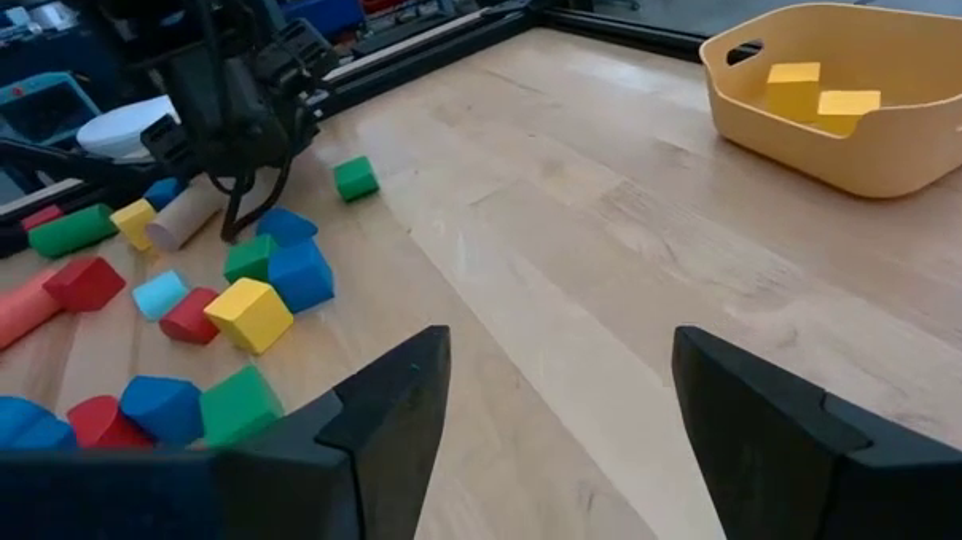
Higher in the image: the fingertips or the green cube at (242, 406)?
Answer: the fingertips
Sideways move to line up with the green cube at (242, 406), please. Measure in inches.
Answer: left: 5.4 inches
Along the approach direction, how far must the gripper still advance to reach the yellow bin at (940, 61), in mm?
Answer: roughly 216 millimetres
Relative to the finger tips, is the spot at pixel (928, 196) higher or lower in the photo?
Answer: higher
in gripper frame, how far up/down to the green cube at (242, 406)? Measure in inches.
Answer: down: 3.8 inches
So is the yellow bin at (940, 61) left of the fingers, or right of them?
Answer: right
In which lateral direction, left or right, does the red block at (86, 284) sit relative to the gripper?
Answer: left
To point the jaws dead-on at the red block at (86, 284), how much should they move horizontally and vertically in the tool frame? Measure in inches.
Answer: left: 12.7 inches, then down: 3.8 inches
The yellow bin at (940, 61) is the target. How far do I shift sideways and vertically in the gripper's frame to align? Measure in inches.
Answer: right: 9.1 inches, then up: 2.2 inches
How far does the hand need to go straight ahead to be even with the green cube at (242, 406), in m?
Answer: roughly 0.105 metres
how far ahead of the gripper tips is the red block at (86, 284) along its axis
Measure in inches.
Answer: roughly 9.8 inches
